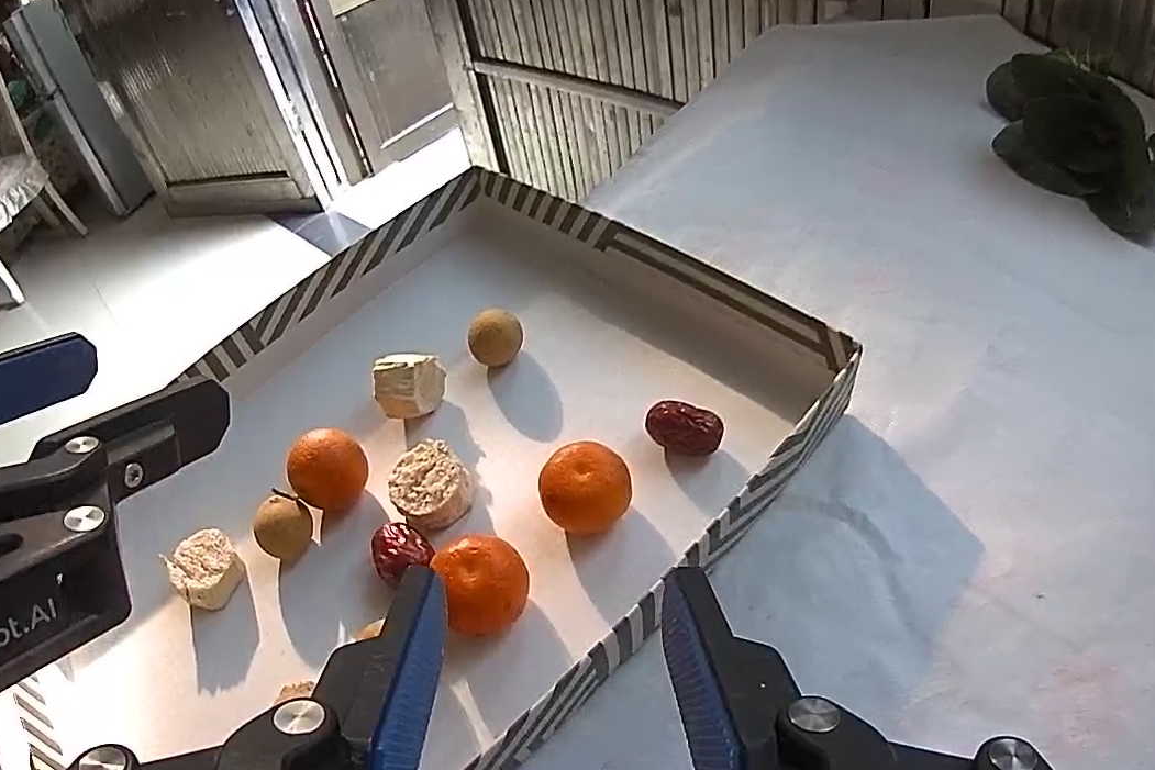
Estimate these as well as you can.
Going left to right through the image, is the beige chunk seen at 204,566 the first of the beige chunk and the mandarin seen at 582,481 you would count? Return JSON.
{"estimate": "yes"}
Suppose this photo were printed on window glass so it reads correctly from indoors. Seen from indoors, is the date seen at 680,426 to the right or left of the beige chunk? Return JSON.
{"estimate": "right"}
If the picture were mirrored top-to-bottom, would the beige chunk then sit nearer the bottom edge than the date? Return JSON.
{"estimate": "no"}
